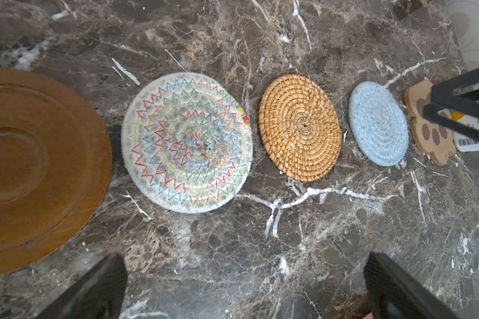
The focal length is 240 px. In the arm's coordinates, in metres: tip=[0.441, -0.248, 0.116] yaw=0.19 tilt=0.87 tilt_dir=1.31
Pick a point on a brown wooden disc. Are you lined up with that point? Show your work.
Brown wooden disc: pixel (0, 171)
Spot straight below the gripper: (179, 241)
Error right in the image ≈ -0.106 m
Error up in the image ≈ 0.041 m
Image right, in the arm's axes = (cos(yaw), sin(yaw)) = (cos(0.19), sin(0.19)) = (0.982, 0.189)
Image up, in the arm's axes = (-sin(yaw), cos(yaw)) = (-0.189, 0.982)
Move = error right × image right + error up × image up = -0.106 × (0.982, 0.189) + 0.041 × (-0.189, 0.982) = (-0.112, 0.020) m
Target = tip + move = (0.441, -0.248) + (-0.112, 0.020) = (0.329, -0.228) m
Length of the move = √((-0.112)² + 0.020²) = 0.114 m
Lined up (within 0.02 m)? 0.114 ≥ 0.02, so no
